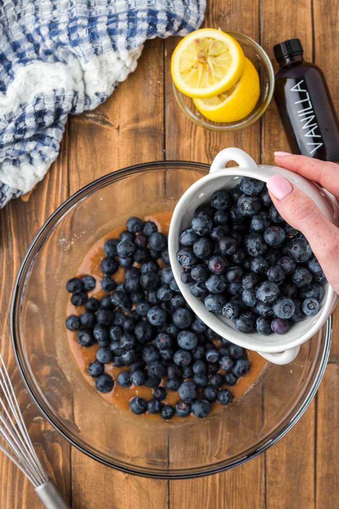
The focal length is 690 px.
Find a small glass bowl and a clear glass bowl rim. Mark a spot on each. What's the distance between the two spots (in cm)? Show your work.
Small glass bowl: at (264, 89), depth ~ 56.5 cm
Clear glass bowl rim: at (45, 410), depth ~ 55.7 cm
Difference in the image plane ~ 31.8 cm
Depth difference = 56.5 - 55.7 = 0.8 cm
Distance = sqrt(difference in the image plane**2 + depth difference**2) = sqrt(31.8**2 + 0.8**2) = 31.8 cm
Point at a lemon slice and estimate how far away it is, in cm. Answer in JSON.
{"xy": [206, 63], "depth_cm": 52.8}
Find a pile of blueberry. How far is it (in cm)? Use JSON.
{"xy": [151, 330], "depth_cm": 55.1}
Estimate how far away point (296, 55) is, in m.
0.545
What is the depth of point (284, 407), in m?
0.557
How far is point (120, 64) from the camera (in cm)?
56.2
